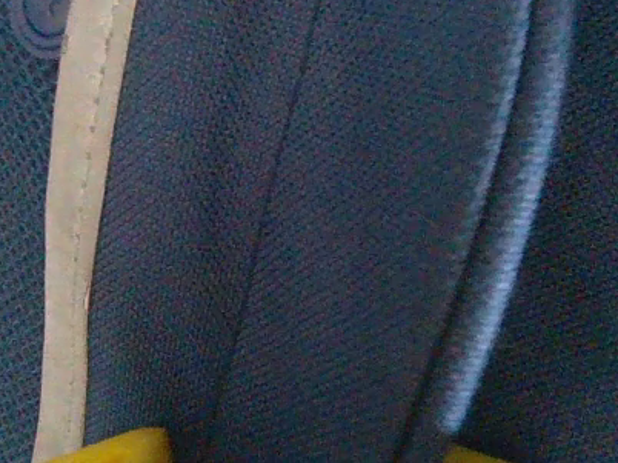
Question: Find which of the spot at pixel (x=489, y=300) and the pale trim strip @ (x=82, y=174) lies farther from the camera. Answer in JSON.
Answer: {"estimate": "pale trim strip @ (x=82, y=174)"}

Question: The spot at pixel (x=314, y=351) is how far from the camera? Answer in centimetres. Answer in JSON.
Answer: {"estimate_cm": 8.1}

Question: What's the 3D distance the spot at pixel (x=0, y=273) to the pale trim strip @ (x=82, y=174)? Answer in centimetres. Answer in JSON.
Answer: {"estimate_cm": 2.4}

